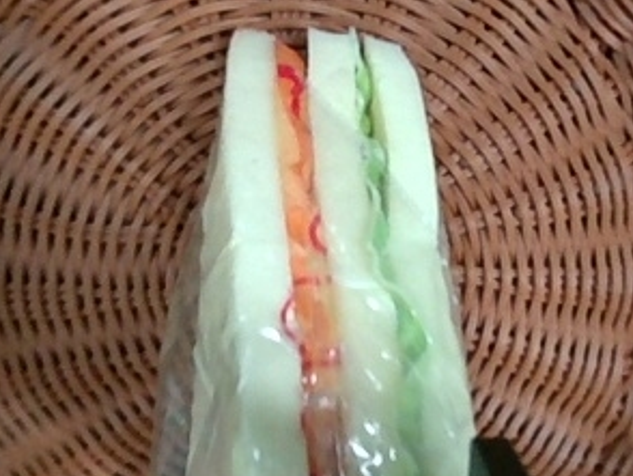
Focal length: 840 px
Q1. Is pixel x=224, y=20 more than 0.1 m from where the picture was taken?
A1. yes

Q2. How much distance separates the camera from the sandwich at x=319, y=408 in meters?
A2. approx. 0.162 m

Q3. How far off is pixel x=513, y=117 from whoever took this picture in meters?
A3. approx. 0.227 m

